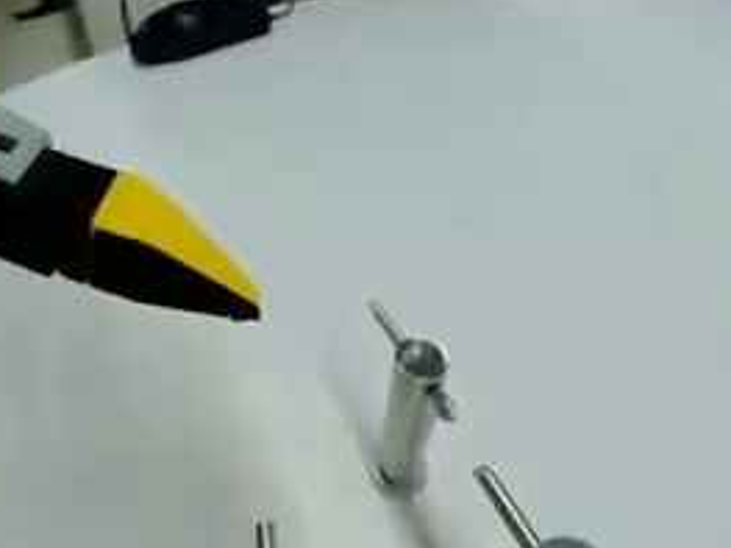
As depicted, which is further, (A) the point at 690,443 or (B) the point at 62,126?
(B) the point at 62,126

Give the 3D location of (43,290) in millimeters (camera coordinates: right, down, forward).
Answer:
(-145, 3, 239)

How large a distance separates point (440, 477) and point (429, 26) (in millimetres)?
379

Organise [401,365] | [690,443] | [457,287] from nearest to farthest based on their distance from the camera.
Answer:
1. [401,365]
2. [690,443]
3. [457,287]

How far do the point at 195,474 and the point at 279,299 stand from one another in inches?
3.22

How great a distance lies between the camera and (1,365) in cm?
20.9

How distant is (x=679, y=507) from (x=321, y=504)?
0.422 feet

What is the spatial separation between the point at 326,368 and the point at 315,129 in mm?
167

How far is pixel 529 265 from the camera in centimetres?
25.7

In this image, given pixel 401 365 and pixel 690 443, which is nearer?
pixel 401 365

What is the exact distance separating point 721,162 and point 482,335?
0.821 ft

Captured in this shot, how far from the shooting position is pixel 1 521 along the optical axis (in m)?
0.161

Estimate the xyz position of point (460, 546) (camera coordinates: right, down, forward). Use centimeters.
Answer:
(3.2, 8.2, 16.7)

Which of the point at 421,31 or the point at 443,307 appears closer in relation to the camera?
the point at 443,307

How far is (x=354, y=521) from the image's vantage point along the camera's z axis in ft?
0.565

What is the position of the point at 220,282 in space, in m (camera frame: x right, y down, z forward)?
(-0.034, 0.002, 0.139)

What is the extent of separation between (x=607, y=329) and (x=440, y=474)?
0.329 ft

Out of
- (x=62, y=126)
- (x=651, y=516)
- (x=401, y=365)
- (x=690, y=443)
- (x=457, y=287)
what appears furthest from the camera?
(x=62, y=126)

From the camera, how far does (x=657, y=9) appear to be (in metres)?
0.574

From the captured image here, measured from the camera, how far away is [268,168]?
302 mm

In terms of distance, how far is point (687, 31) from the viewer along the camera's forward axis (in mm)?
536

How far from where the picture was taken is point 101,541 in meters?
0.161

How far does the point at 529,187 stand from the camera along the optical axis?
298 mm
